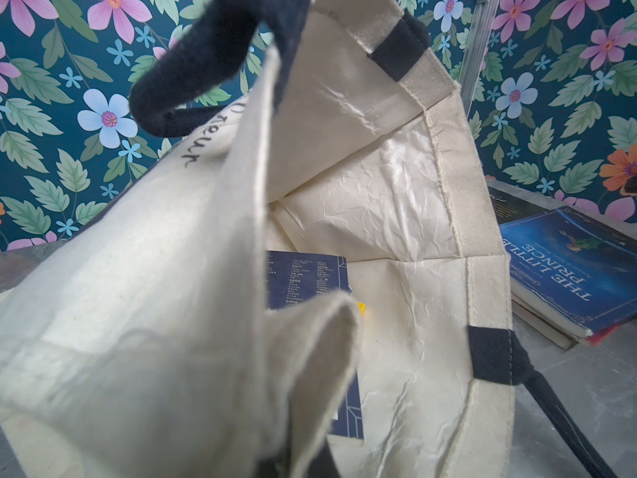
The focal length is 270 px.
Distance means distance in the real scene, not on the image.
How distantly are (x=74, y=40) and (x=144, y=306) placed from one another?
0.54 metres

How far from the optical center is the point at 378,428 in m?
0.19

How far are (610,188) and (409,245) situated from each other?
573mm

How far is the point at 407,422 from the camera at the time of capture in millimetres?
188

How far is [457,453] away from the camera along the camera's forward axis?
16.8 centimetres

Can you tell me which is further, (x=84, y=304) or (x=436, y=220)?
(x=436, y=220)

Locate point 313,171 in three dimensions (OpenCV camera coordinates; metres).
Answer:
(-0.007, -0.067, 0.287)

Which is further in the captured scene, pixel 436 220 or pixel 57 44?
pixel 57 44

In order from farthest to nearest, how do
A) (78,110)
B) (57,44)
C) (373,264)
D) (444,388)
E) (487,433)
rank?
1. (78,110)
2. (57,44)
3. (373,264)
4. (444,388)
5. (487,433)

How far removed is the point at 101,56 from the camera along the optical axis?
0.40m

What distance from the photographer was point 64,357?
6.3cm

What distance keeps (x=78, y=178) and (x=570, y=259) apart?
0.76m

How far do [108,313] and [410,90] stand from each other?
21.7 cm

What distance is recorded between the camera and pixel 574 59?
22.25 inches

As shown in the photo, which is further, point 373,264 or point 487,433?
point 373,264

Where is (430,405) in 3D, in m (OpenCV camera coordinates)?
(0.078, 0.110, 0.194)

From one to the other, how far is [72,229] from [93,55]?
289 millimetres

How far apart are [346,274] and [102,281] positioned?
0.22 metres

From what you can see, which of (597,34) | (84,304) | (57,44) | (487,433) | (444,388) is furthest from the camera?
(597,34)

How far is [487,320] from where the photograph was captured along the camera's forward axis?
211 mm

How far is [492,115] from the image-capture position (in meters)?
0.71

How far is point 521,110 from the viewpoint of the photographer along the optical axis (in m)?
0.66

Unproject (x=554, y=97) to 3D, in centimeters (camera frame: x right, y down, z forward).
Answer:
(48.9, -27.6, 60.4)
